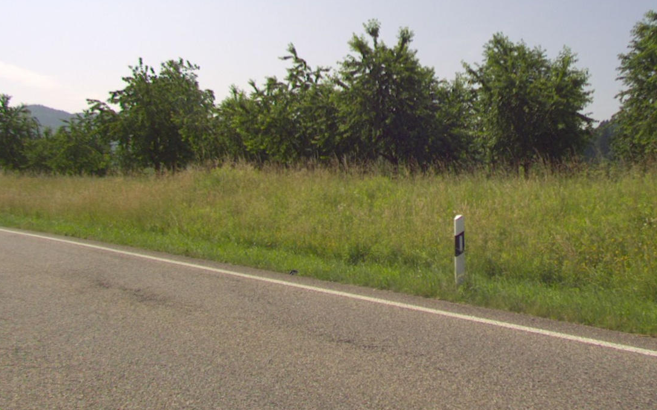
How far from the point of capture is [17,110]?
5819 cm

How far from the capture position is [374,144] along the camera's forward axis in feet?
86.0

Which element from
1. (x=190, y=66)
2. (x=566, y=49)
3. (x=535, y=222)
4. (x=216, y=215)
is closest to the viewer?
(x=535, y=222)

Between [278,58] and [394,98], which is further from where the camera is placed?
[278,58]

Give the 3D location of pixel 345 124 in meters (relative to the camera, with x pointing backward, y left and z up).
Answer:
(-25.85, -0.77, 3.36)

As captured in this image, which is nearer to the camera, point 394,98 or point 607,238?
point 607,238

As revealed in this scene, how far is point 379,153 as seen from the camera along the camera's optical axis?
26679 mm

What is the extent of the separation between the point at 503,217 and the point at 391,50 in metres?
17.3

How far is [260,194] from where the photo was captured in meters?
16.8

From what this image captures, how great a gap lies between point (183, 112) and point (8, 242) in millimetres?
28275

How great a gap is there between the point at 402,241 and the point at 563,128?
14.0 metres

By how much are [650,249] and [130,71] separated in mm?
38177

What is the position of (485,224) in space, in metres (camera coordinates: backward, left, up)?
(-9.63, -2.56, -0.32)

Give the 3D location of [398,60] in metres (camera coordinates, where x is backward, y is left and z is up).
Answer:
(-25.53, -3.01, 6.05)

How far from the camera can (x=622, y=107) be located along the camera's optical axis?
27.6m

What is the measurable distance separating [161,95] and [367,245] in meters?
30.8

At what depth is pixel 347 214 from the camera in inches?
506

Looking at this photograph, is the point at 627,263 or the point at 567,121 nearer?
the point at 627,263

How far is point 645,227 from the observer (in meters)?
8.00

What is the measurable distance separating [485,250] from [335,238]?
12.8ft

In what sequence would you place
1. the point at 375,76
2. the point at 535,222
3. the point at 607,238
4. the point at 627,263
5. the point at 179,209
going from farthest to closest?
the point at 375,76
the point at 179,209
the point at 535,222
the point at 607,238
the point at 627,263

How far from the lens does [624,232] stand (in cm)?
834

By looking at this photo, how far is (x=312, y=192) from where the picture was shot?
50.7 ft
